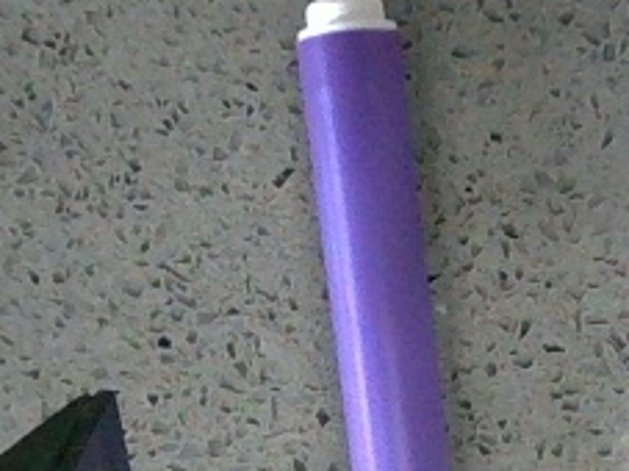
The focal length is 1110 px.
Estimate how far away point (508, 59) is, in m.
0.17
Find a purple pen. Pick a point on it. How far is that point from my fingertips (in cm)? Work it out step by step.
Where the fingertips would meet: pixel (551, 440), depth ~ 10.2 cm
Purple pen: pixel (383, 400), depth ~ 16.4 cm
Forward = object depth - fingertip depth = 16.4 - 10.2 = 6.2 cm
Right of the fingertips ~ -1.9 cm
Down from the fingertips ~ 0.7 cm
Straight-line distance = sqrt(forward**2 + right**2 + down**2) = sqrt(6.2**2 + (-1.9)**2 + 0.7**2) = 6.5 cm
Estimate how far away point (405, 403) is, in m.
0.17
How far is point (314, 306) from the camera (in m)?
0.17
